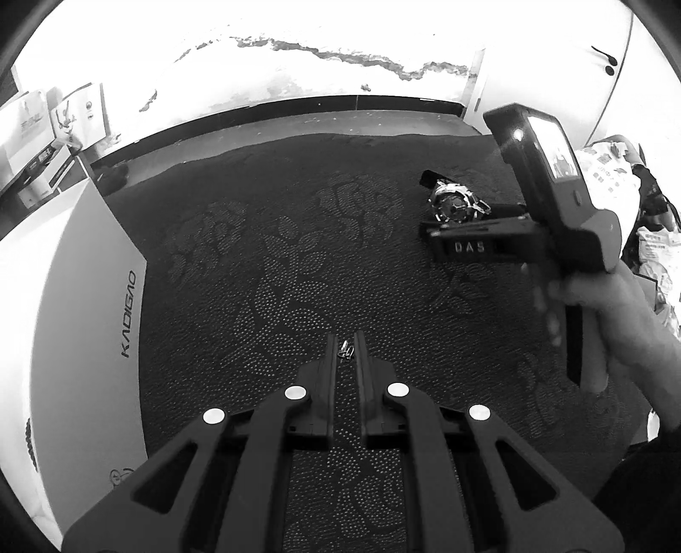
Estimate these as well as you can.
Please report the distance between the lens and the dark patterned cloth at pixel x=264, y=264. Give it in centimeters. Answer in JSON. {"value_cm": 20.9}
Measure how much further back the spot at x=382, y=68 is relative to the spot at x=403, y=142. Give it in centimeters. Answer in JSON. {"value_cm": 80.1}
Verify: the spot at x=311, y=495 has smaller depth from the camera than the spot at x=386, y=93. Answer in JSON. {"value": true}
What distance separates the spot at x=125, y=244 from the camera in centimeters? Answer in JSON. {"value_cm": 16.0}
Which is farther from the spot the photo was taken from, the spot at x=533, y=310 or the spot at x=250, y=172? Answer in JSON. {"value": "spot at x=250, y=172"}
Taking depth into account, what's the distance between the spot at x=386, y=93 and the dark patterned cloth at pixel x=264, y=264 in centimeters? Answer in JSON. {"value_cm": 157.4}
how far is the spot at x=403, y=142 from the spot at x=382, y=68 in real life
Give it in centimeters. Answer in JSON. {"value_cm": 128.8}
